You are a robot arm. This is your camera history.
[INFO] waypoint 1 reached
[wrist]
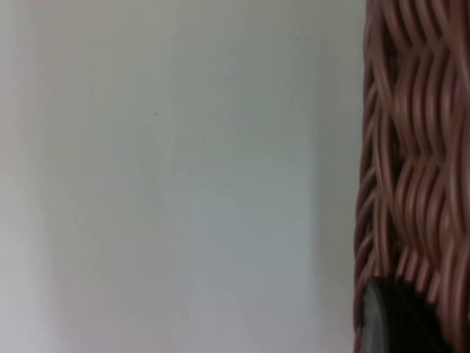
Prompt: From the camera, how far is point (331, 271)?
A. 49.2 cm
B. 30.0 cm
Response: B

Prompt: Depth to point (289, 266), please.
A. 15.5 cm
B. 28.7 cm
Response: B

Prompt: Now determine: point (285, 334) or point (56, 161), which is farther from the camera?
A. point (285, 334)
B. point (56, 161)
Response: A

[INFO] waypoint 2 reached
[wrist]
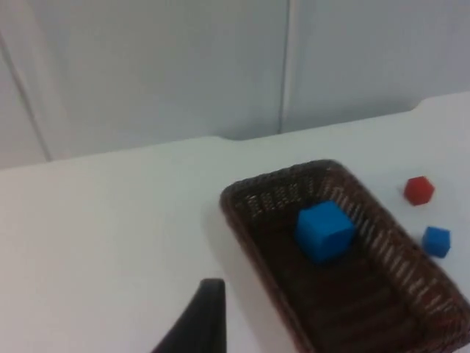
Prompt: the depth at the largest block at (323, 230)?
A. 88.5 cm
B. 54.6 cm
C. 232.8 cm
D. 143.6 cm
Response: B

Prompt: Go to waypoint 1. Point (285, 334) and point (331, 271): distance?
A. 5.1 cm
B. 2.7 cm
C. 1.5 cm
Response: A

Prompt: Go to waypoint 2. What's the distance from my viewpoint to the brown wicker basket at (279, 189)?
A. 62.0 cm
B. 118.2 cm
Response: A

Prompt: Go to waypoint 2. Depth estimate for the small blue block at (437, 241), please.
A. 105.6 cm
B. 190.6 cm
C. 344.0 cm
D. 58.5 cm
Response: D

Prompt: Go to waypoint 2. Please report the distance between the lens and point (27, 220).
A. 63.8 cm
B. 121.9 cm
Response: A

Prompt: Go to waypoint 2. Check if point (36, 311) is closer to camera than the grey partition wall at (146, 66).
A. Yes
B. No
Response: A

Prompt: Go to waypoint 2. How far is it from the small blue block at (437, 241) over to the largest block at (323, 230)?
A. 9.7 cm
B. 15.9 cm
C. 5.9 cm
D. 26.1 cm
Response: B

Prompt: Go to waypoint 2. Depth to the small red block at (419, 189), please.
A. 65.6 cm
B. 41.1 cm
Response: A

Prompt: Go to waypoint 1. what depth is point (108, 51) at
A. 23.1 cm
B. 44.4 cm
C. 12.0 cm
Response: A

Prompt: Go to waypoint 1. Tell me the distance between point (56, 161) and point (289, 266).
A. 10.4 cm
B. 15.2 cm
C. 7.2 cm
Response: B

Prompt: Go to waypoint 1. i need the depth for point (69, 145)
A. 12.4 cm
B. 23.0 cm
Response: B

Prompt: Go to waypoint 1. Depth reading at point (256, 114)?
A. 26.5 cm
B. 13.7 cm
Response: A

